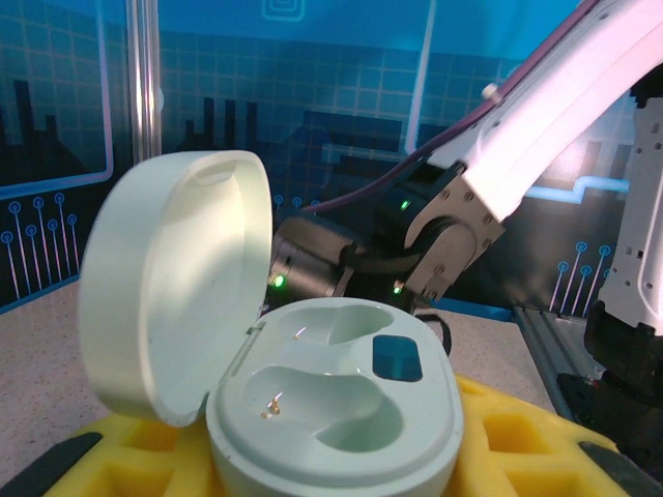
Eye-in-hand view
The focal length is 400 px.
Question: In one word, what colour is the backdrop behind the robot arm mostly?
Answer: Blue

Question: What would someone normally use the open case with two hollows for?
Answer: It is normally used to store and charge a pair of wireless earbuds.

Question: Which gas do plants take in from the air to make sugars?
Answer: Carbon dioxide

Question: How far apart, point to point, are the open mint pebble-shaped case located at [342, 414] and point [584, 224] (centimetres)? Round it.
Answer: It's about 73 centimetres.

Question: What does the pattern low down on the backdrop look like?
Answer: It has thin vertical lines topped with small blue circles, like circuit traces.

